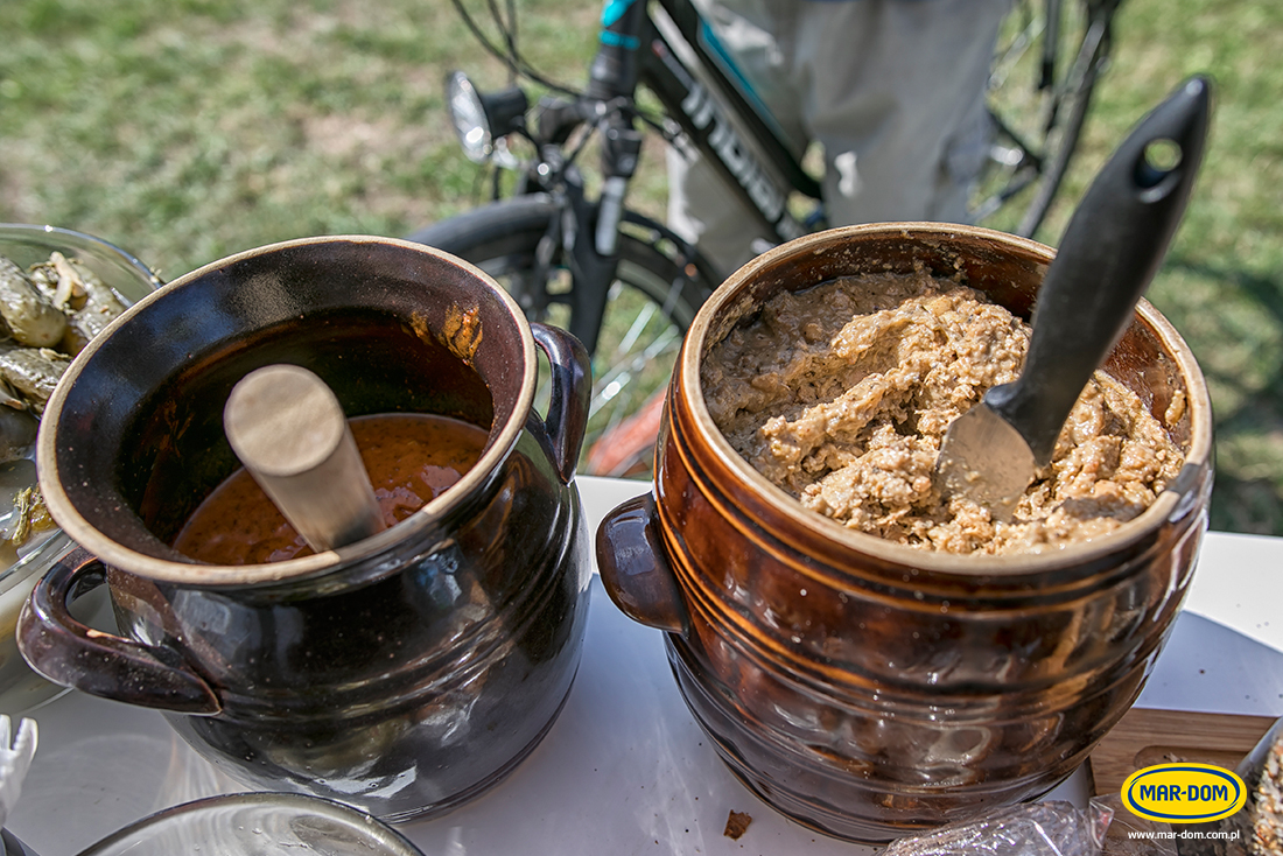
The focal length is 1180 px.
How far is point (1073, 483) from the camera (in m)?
0.449
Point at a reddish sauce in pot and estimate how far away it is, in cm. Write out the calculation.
Position in the image: (388, 468)
Endpoints: (176, 549), (484, 432)
Span in the image = √((484 − 176)² + (549 − 432)²) = 329 px
Real span ≈ 15.0 cm
Depth = focal length × real span / span in the image = 1180 × 15.0 / 329 = 53.8 cm
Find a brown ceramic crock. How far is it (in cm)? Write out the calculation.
Position in the image: (889, 618)
Endpoints: (623, 609), (1192, 558)
Span in the image = √((1192 − 623)² + (609 − 558)²) = 571 px
Real span ≈ 20.7 cm
Depth = focal length × real span / span in the image = 1180 × 20.7 / 571 = 42.8 cm
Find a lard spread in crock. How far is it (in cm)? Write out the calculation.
Position in the image: (897, 408)
Endpoints: (708, 355), (1163, 485)
Span in the image = √((1163 − 708)² + (485 − 355)²) = 473 px
Real span ≈ 19.3 cm
Depth = focal length × real span / span in the image = 1180 × 19.3 / 473 = 48.1 cm
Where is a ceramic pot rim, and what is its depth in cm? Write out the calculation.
Position in the image: (895, 549)
Endpoints: (679, 360), (1198, 481)
Span in the image = √((1198 − 679)² + (481 − 360)²) = 533 px
Real span ≈ 18.9 cm
Depth = focal length × real span / span in the image = 1180 × 18.9 / 533 = 41.8 cm
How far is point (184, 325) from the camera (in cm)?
49.1
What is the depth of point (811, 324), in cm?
50.5
